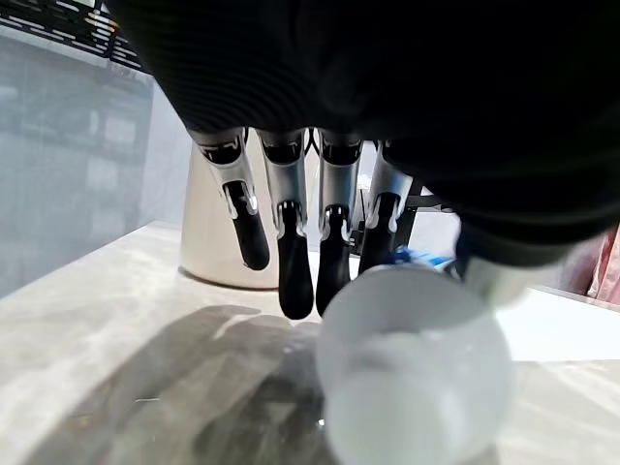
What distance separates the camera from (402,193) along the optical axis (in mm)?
137

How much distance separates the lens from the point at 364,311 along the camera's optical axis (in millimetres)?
99

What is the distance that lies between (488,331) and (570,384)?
13.1 cm

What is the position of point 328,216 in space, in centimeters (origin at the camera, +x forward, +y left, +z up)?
(13.9, -0.6, 1.7)

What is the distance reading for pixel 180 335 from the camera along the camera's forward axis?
0.138 m

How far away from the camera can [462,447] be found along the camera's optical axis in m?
0.082

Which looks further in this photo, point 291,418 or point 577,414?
point 577,414

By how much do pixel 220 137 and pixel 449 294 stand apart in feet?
0.294

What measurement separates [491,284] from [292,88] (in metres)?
0.076

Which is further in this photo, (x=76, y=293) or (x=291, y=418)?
(x=76, y=293)

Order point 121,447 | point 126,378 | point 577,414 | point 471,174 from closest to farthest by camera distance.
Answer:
point 471,174 < point 121,447 < point 126,378 < point 577,414

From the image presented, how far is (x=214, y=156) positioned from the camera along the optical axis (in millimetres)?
113

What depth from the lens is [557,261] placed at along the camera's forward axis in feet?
0.245

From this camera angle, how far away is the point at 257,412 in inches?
4.14

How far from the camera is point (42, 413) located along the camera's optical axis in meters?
0.082

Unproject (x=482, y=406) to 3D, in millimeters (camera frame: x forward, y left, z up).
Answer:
(86, -48, -44)

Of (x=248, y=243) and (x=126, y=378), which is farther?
(x=248, y=243)

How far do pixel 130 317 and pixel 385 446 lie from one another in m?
0.125

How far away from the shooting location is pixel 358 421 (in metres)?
0.083

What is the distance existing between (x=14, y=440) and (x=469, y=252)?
0.423 feet

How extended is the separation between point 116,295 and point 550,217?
0.187 meters

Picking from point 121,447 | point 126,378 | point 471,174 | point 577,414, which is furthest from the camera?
point 577,414

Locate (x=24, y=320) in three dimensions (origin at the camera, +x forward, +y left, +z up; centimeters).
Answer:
(12.2, 11.9, -2.8)
